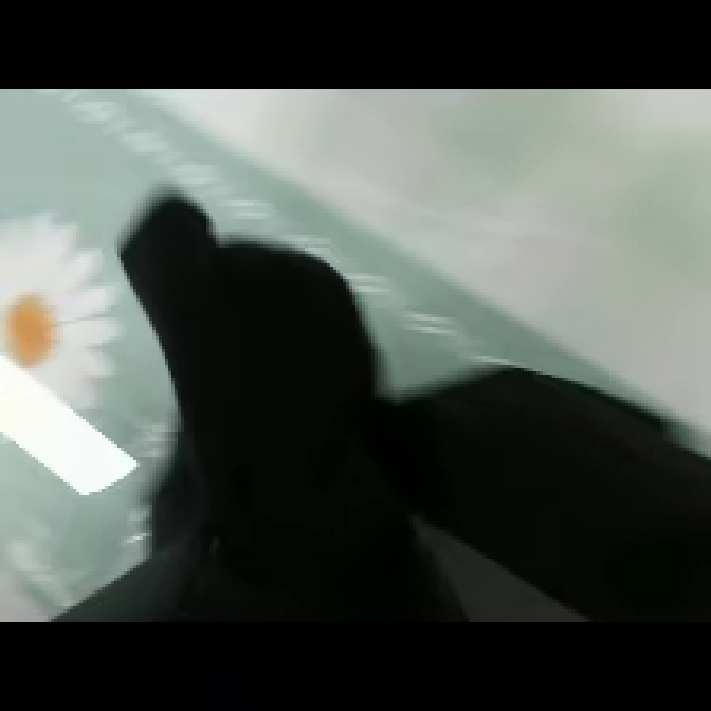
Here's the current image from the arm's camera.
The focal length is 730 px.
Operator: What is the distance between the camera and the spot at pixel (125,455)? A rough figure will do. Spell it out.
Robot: three hundred eighty-nine millimetres
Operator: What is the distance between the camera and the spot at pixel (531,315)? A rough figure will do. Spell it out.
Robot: two hundred eighty millimetres
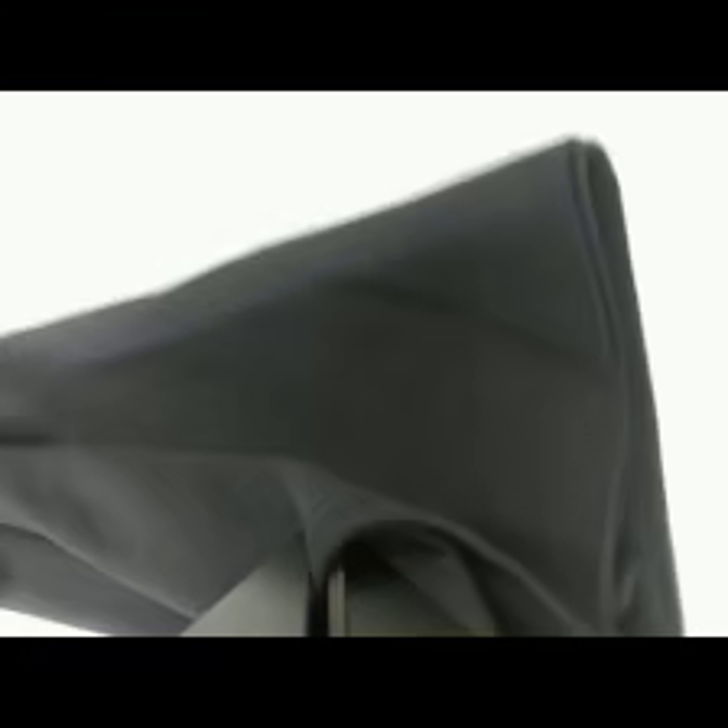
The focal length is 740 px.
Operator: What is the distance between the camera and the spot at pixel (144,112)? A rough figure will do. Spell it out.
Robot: three hundred three millimetres
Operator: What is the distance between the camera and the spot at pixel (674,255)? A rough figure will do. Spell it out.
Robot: one hundred eighty millimetres
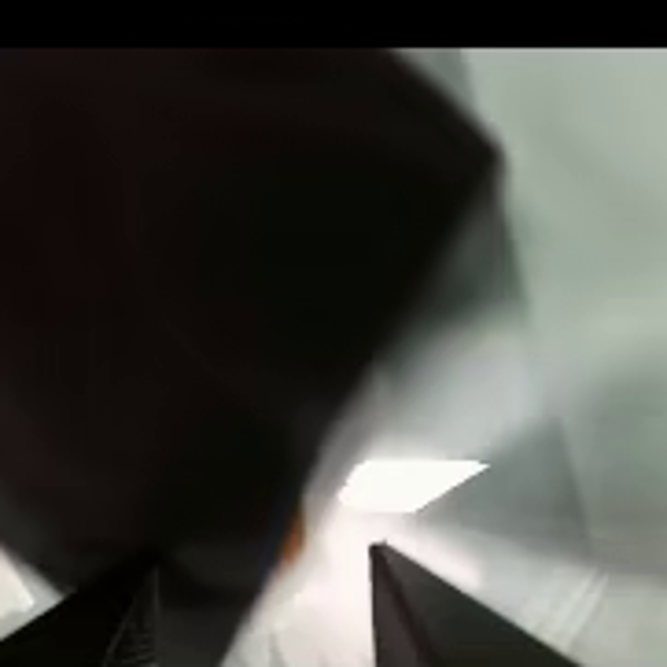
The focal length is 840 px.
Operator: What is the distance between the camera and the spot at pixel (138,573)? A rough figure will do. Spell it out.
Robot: one hundred sixty-seven millimetres
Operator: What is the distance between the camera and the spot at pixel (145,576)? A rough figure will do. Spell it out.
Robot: one hundred sixty-seven millimetres
